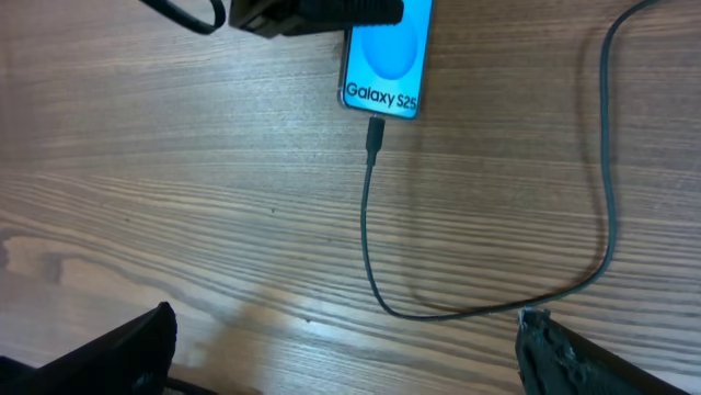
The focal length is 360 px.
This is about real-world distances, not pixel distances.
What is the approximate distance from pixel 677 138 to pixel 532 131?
84 mm

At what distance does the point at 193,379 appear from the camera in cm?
40.3

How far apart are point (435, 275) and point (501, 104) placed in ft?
0.47

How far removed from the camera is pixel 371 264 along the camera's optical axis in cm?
31.0

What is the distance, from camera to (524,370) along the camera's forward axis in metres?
0.09

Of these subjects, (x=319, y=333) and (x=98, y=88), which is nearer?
(x=319, y=333)

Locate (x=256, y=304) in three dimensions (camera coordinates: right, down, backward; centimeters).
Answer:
(-9.2, 11.0, -36.0)

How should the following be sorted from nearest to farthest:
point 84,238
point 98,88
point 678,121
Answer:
point 678,121 < point 98,88 < point 84,238

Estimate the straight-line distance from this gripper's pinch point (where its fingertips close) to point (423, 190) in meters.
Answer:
0.21

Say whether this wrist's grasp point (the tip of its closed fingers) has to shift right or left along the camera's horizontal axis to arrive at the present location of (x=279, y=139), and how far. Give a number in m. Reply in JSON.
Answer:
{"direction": "left", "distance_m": 0.062}

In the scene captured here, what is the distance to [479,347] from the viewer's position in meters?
0.28

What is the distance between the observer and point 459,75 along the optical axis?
0.27m

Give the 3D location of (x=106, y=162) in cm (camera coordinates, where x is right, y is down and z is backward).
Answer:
(-28.6, -4.0, -41.9)

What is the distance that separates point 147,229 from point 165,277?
0.06 metres

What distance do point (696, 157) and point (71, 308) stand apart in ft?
2.18

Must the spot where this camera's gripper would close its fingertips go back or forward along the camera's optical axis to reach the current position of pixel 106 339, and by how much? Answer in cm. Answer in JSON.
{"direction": "back", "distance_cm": 2.3}

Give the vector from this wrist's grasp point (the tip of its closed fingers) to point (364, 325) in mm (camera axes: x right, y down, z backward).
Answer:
(16, 81, -224)

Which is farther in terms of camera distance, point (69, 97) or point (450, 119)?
point (69, 97)

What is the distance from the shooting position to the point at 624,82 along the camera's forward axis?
9.19 inches

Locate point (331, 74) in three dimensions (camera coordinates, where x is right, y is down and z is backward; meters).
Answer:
(-0.014, -0.105, -0.307)

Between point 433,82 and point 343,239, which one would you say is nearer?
point 433,82

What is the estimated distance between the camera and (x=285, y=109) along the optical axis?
326 millimetres

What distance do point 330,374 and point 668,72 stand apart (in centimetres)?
35.1

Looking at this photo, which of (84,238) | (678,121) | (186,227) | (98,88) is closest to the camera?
(678,121)

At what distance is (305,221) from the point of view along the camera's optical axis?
0.33 m

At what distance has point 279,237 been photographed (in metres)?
0.34

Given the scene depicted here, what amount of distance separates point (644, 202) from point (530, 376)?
21.6 centimetres
